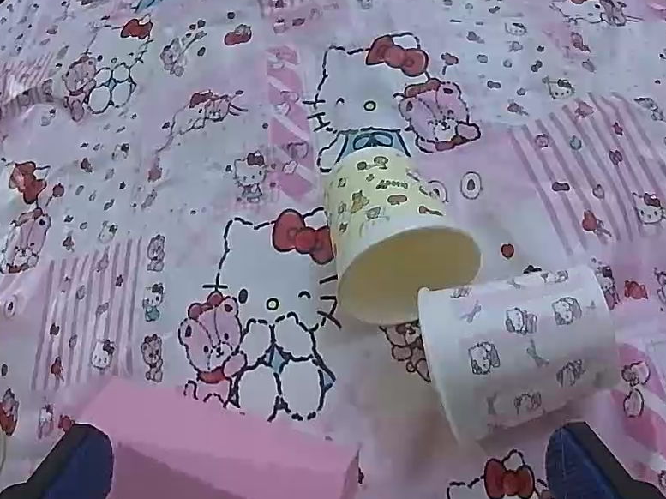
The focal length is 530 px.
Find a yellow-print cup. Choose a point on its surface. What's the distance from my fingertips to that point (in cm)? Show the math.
Where the fingertips would meet: pixel (332, 423), depth ≈ 12.9 cm
Yellow-print cup: pixel (394, 239), depth ≈ 22.1 cm
Ahead = object depth − fingertip depth = 22.1 − 12.9 = 9.2 cm
Right of the fingertips ≈ 2.7 cm
Down from the fingertips ≈ -5.3 cm
Total distance = √(ahead² + right² + down²) = √(9.2² + 2.7² + (-5.3)²) = 11.0 cm
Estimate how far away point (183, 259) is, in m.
0.322
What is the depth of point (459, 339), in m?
0.187
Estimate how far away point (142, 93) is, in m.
0.433
